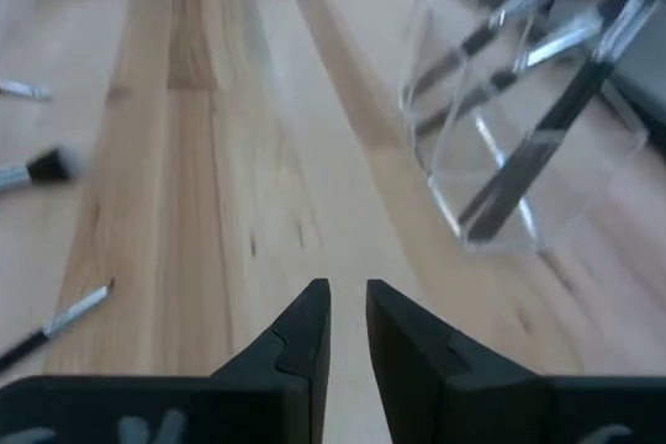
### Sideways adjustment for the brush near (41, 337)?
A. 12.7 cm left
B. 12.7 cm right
A

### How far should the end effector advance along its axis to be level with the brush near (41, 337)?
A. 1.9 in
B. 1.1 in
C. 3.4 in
A

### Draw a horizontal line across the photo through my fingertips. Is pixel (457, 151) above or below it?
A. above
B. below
A

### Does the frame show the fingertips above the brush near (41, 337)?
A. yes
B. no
A

